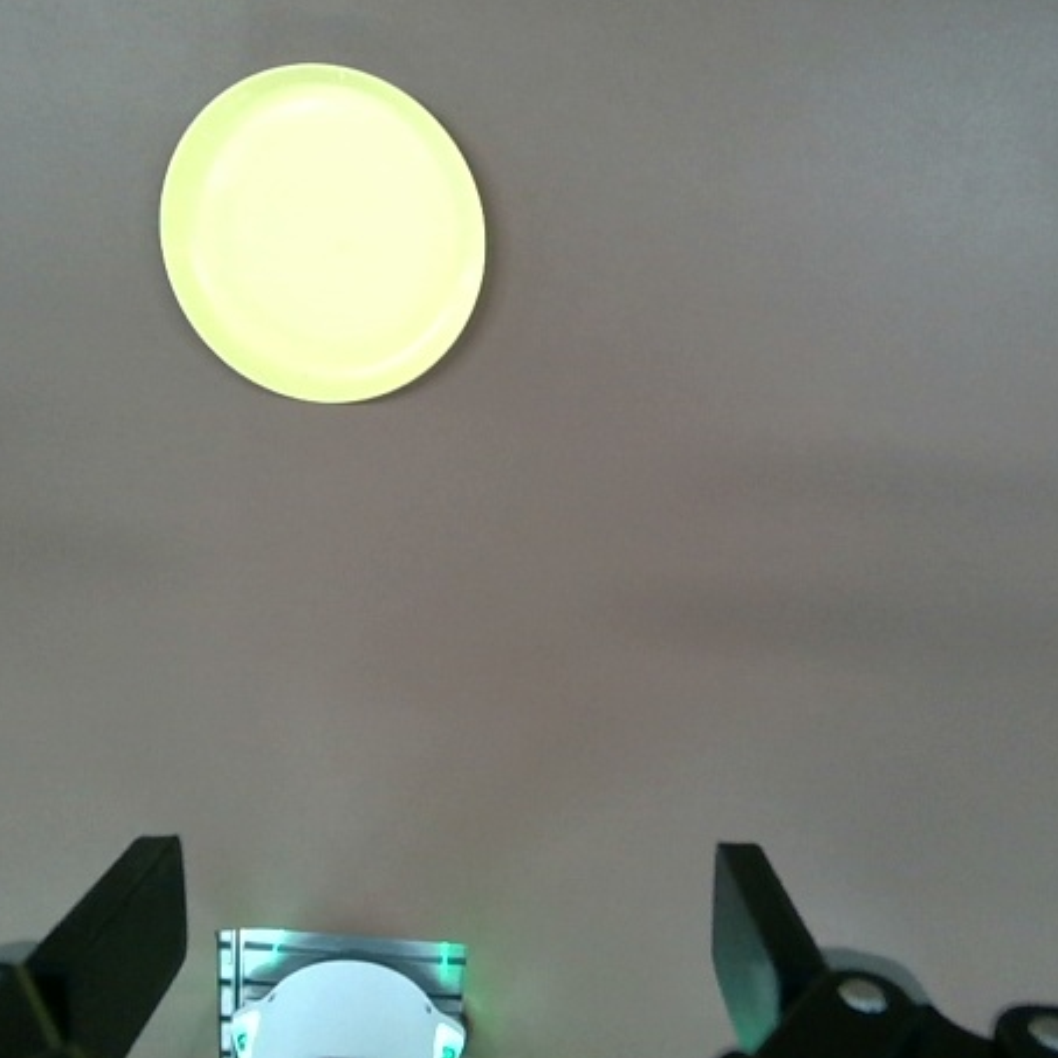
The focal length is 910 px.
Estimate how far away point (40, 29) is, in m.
0.489
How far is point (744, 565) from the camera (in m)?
0.608
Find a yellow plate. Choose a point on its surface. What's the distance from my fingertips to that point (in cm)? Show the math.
Where the fingertips would meet: at (459, 865), depth ≈ 16.4 cm
Yellow plate: at (322, 229), depth ≈ 52.6 cm
Forward = object depth − fingertip depth = 52.6 − 16.4 = 36.2 cm
Right of the fingertips ≈ -10.4 cm
Down from the fingertips ≈ -24.0 cm
Distance = √(forward² + right² + down²) = √(36.2² + (-10.4)² + (-24.0)²) = 44.7 cm
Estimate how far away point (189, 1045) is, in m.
0.750
